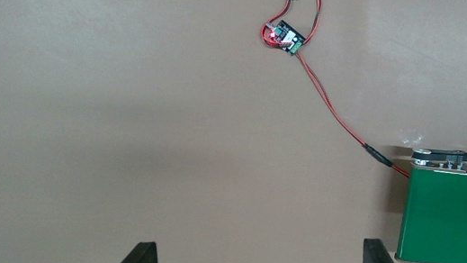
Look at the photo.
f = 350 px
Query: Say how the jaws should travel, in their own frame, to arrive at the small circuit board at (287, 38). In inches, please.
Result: 0.6 in right, then 5.9 in up, then 15.8 in forward
